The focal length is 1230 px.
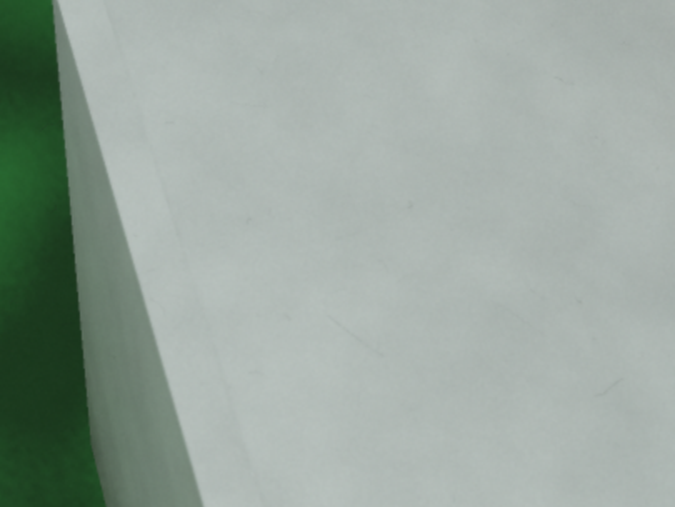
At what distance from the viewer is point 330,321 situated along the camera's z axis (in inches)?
11.76

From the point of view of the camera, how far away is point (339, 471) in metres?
0.276

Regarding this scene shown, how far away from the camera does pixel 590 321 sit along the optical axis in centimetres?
30.9

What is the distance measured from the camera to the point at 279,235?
311mm

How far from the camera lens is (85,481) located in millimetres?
591

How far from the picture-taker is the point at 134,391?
358mm

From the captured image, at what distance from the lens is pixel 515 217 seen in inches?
12.78

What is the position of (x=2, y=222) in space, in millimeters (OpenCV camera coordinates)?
(-186, -17, 673)

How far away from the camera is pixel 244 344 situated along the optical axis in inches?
11.49

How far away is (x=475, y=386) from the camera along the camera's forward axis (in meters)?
0.293

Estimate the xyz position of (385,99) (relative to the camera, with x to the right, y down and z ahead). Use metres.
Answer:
(0.013, -0.043, 0.343)
